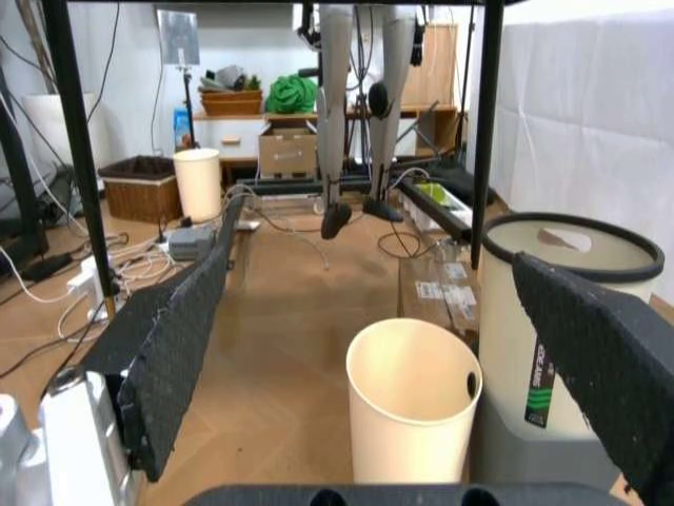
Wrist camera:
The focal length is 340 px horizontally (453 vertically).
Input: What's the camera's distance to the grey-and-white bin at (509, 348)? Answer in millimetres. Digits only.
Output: 501
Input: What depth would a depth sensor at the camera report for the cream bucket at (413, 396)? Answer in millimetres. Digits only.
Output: 695
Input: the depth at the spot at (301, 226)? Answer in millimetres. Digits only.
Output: 1881
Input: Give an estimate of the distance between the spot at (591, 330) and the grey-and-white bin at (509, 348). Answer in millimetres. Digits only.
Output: 463
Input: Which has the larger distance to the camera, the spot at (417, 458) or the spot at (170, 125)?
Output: spot at (170, 125)
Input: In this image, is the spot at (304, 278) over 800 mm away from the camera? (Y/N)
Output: Y
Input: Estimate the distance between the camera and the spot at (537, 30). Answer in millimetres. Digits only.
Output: 1589
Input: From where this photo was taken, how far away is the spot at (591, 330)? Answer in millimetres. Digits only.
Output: 88
